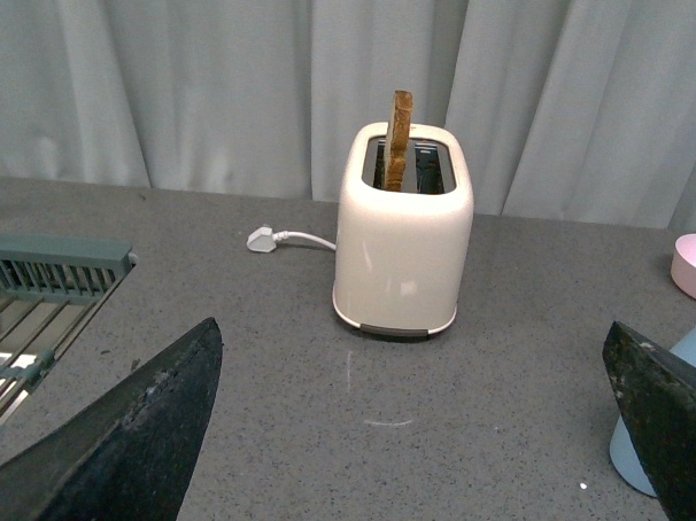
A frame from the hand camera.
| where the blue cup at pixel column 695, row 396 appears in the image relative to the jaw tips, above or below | below |
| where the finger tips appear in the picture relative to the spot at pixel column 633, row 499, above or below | above |
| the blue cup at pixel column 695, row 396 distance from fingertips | 0.052 m |
